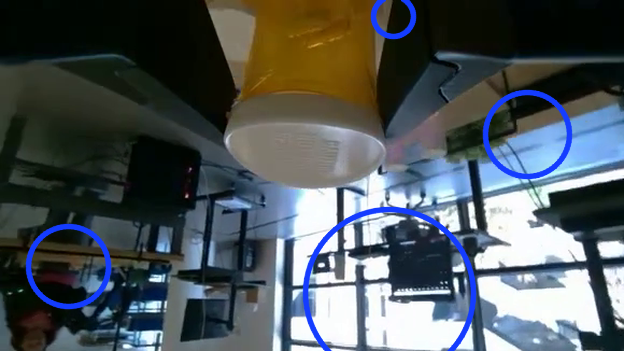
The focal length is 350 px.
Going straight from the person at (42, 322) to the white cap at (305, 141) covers 384 centimetres.
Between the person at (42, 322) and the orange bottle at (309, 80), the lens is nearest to the orange bottle.
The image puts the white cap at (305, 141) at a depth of 9 centimetres.
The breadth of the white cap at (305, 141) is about 4 centimetres.
